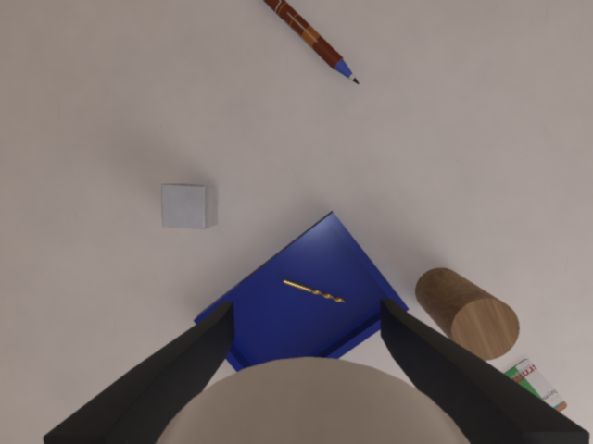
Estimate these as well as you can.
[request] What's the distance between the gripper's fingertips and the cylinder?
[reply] 95 mm
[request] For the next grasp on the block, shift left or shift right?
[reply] Left
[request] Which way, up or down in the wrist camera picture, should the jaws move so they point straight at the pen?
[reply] Up
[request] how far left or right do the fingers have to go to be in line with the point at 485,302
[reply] Right: 103 mm
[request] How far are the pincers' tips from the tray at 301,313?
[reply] 87 mm
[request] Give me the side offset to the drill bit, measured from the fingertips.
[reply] Right: 5 mm
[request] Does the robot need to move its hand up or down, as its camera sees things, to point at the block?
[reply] Up
